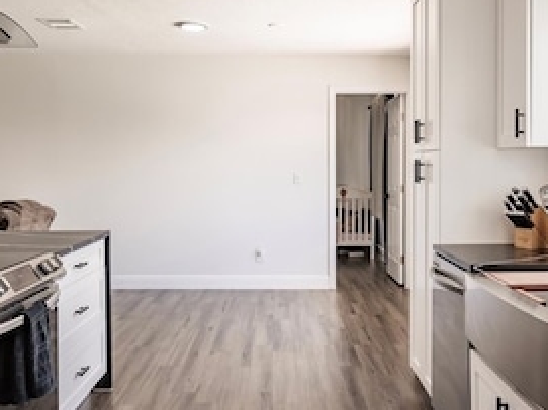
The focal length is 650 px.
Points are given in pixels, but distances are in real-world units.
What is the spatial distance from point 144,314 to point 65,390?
261 cm

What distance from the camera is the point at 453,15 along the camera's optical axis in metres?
3.03

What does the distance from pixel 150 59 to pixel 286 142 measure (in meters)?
1.60

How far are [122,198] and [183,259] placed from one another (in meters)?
0.87

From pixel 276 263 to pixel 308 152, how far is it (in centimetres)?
118

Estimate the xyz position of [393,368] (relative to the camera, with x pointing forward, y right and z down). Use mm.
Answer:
(3998, 738, 1002)

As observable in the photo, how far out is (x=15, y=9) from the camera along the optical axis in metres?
4.72

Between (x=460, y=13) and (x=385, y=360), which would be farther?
(x=385, y=360)

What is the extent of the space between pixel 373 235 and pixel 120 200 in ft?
11.0

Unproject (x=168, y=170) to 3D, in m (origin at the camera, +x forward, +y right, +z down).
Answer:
(6.62, -1.06, -0.36)

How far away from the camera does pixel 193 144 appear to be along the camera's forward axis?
21.6ft

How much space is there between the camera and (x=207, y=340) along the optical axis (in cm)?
472

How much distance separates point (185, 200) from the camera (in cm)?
663

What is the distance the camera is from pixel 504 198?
10.2 ft

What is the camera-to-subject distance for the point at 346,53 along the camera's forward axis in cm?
636

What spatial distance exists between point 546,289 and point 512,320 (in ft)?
1.02

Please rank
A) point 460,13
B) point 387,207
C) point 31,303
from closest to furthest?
point 31,303 < point 460,13 < point 387,207

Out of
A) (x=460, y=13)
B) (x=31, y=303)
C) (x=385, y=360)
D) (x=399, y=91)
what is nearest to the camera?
(x=31, y=303)

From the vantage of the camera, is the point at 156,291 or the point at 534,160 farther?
the point at 156,291

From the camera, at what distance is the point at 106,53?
6.49 metres

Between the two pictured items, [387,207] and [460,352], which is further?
[387,207]

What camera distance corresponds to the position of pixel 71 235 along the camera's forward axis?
3.54 meters

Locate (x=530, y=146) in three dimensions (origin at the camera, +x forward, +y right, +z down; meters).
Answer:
(2.73, 1.11, -0.25)
